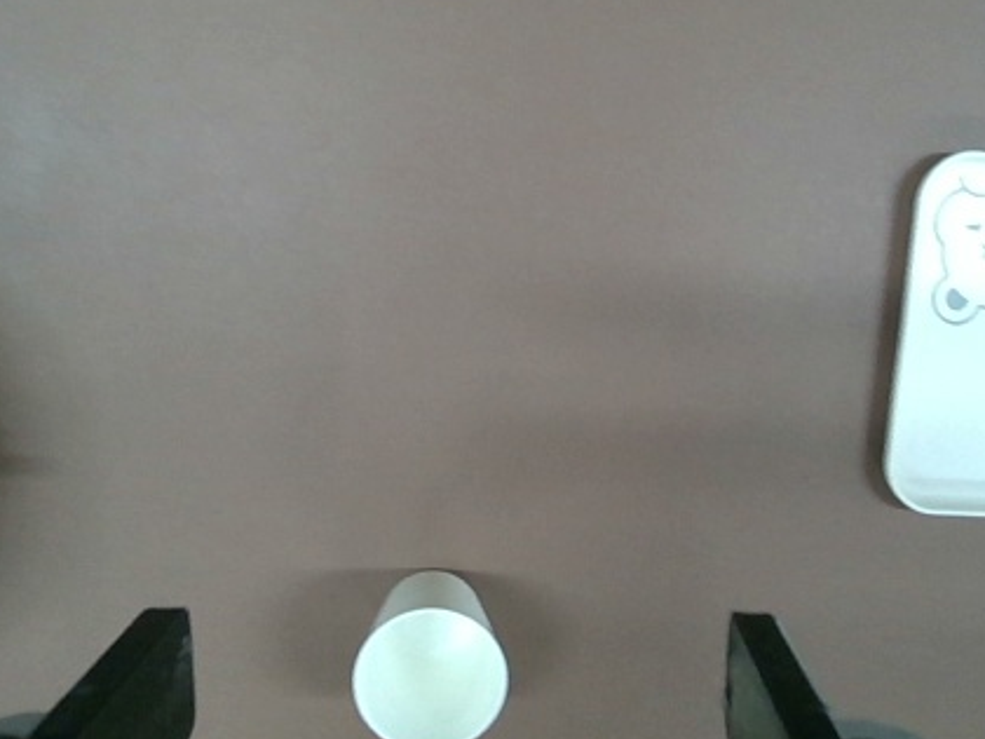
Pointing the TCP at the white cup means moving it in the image down.
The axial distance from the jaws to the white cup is 28.3 cm.
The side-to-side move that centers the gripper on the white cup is 3.2 cm left.
